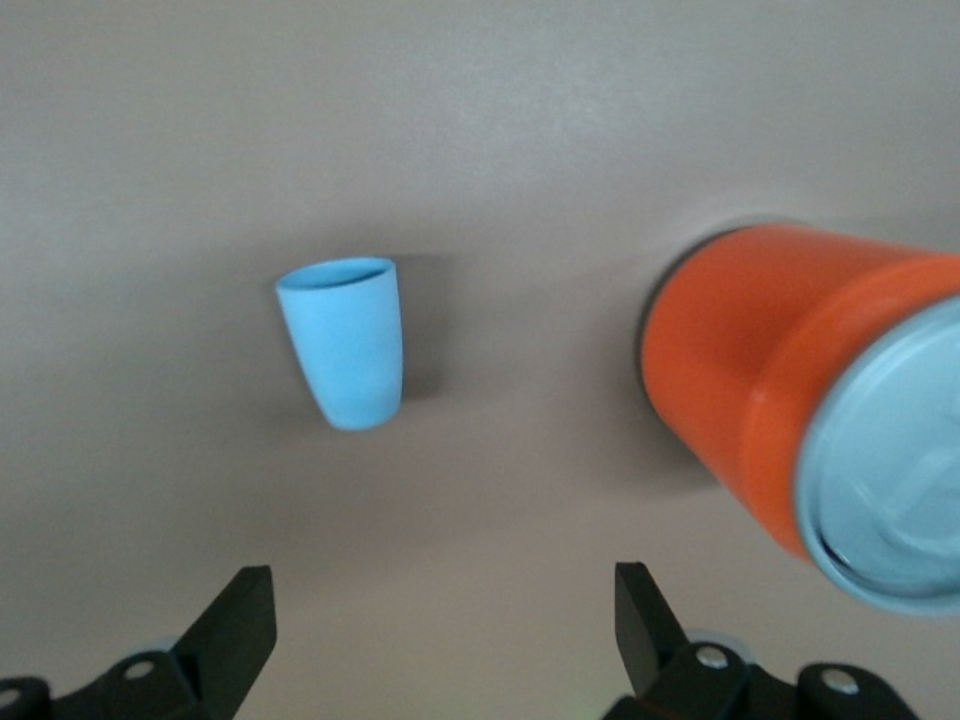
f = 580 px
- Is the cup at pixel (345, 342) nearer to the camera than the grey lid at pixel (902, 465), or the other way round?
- The grey lid.
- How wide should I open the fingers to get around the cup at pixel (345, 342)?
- About 7.1 centimeters.
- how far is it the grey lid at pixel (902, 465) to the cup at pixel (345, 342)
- About 30.2 centimeters.
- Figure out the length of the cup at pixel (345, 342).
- About 11.7 centimeters.
